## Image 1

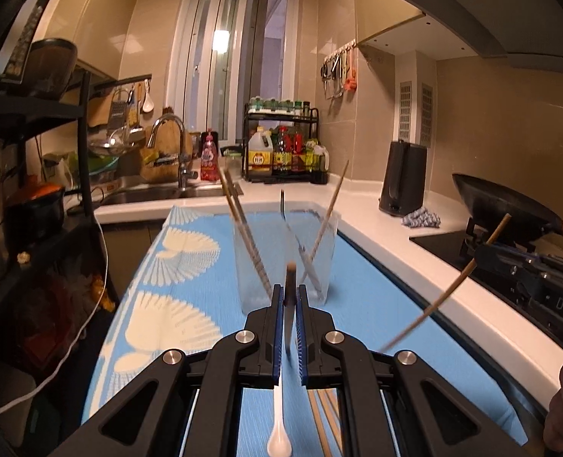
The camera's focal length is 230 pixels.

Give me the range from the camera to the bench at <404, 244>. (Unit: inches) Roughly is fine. about 19 inches
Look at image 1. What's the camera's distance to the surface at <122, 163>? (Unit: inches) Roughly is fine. about 42 inches
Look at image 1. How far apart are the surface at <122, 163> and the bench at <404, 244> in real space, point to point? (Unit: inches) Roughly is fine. about 54 inches
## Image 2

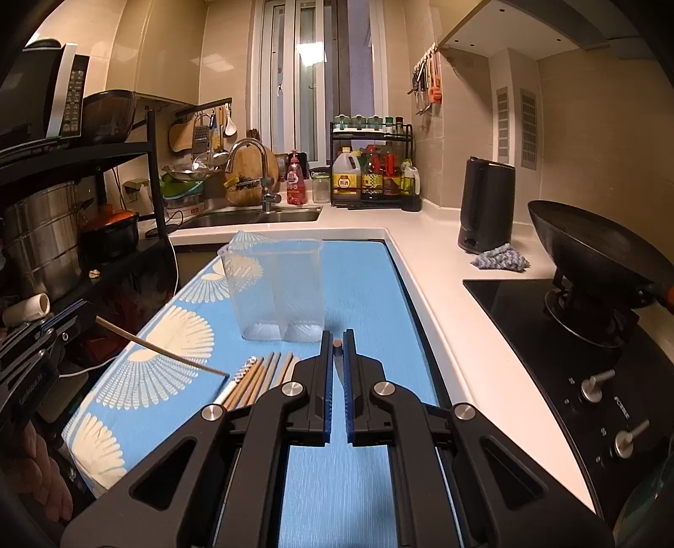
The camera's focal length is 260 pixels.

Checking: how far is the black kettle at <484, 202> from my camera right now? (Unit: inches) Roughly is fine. about 21 inches
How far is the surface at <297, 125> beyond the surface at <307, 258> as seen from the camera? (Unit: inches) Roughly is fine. about 36 inches
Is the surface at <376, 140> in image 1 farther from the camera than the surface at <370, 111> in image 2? no
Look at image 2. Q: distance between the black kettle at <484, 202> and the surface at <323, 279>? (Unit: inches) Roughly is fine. about 17 inches
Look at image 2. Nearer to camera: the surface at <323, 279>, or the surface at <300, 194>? the surface at <323, 279>
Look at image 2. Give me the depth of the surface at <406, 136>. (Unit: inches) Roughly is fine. about 43 inches
